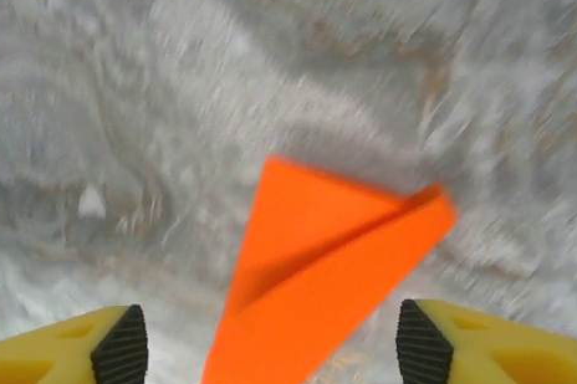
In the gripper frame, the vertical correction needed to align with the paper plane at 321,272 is 0.060 metres down.
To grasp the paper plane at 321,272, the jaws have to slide right.
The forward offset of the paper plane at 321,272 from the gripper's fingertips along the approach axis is 0.086 metres.
